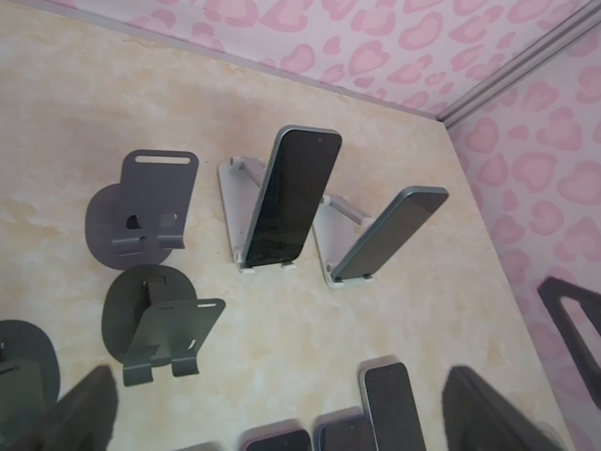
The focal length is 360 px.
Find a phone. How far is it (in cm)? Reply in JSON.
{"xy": [304, 150], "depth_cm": 32.2}
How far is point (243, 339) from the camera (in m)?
0.35
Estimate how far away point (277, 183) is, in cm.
32.6
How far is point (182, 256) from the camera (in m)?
0.36
